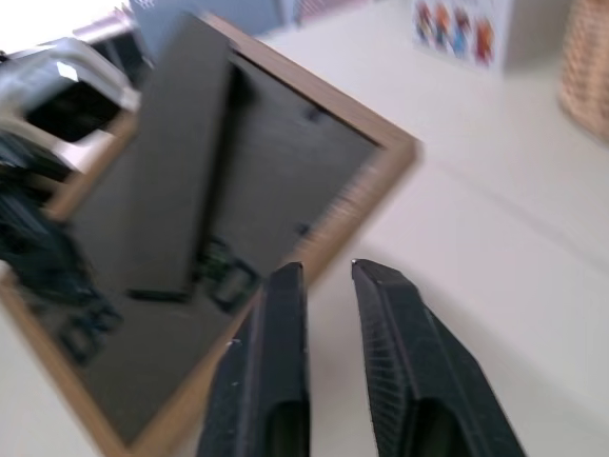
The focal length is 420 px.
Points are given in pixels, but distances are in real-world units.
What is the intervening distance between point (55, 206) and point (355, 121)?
0.457ft

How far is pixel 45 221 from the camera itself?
6.98 inches

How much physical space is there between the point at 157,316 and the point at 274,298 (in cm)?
9.8

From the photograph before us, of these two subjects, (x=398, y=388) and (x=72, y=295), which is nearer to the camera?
(x=398, y=388)

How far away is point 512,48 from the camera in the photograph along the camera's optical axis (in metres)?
0.390

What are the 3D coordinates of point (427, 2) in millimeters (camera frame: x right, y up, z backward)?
(132, 243, -451)

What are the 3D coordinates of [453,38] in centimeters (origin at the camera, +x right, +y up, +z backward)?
(15.5, 19.8, -43.8)

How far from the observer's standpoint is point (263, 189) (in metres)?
0.160

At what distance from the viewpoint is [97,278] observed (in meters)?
0.170

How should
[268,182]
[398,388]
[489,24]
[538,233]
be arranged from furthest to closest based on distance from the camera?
[489,24] > [538,233] > [268,182] > [398,388]

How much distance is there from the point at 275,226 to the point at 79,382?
0.329 feet

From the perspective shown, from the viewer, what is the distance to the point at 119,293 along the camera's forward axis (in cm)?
16.5

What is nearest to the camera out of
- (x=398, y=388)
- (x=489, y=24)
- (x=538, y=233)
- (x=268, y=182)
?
(x=398, y=388)

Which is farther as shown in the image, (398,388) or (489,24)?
(489,24)

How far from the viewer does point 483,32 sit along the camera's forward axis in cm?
40.0

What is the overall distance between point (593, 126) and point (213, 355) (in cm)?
31.6

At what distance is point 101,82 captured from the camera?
19.9 cm

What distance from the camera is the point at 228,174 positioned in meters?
0.166

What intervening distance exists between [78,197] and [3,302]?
0.189 ft

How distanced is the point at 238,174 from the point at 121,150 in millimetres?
62

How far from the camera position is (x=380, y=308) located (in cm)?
7.3

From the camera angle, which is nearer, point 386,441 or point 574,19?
point 386,441

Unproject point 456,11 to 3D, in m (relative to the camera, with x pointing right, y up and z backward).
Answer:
(0.151, 0.216, -0.419)
